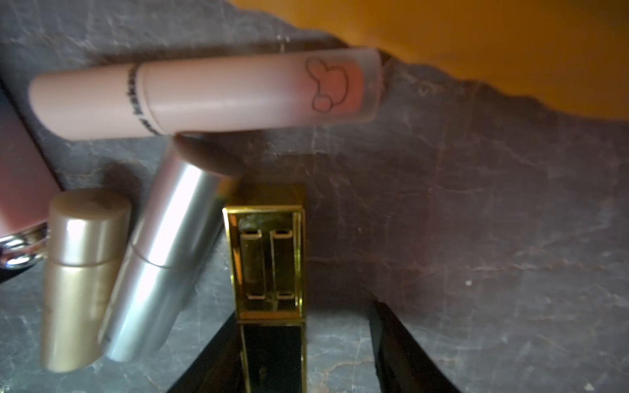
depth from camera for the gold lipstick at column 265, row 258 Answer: 6.8 cm
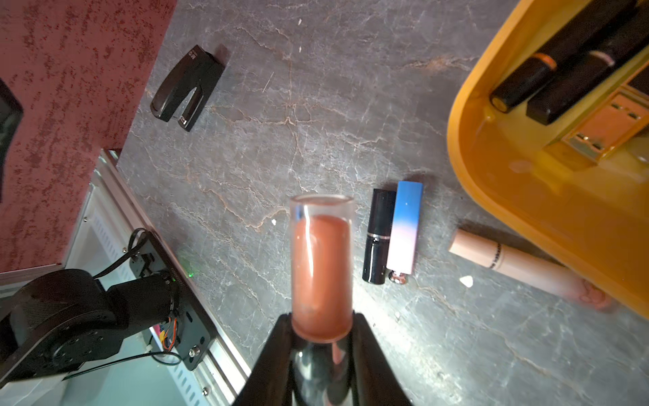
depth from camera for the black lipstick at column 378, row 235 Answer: 19.3 cm
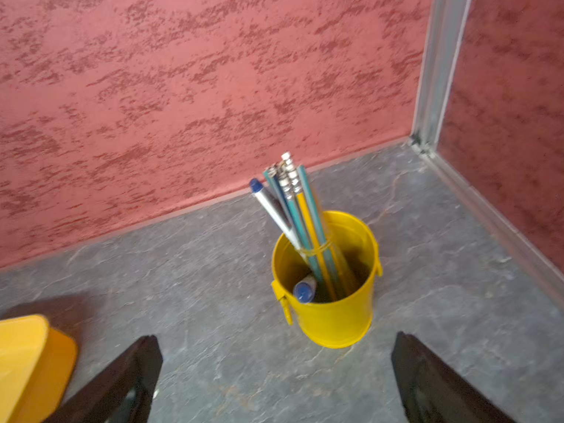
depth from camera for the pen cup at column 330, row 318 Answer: 22.1 cm
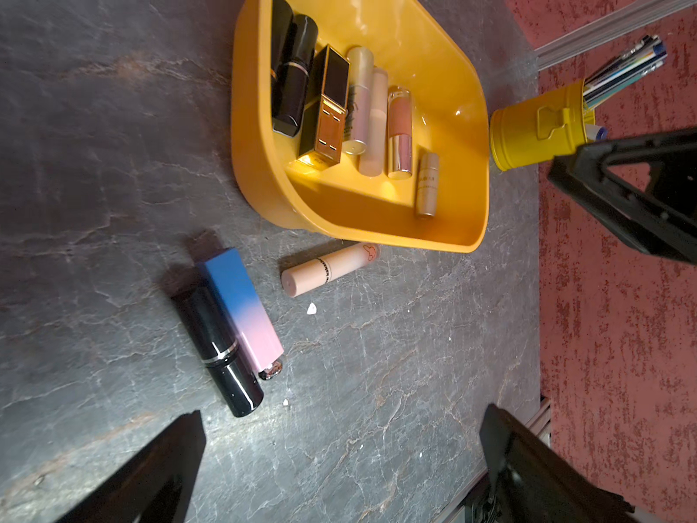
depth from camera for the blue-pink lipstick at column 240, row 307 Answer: 16.6 cm
